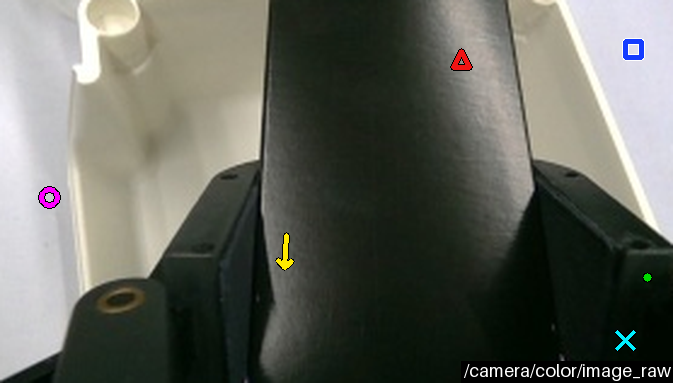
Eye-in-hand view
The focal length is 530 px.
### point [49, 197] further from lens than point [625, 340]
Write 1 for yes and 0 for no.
1

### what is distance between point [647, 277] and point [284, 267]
0.052 m

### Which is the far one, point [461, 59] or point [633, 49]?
Point [633, 49]

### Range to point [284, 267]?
0.086 m

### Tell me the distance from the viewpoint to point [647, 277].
0.067 m

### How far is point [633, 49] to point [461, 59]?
0.302 m

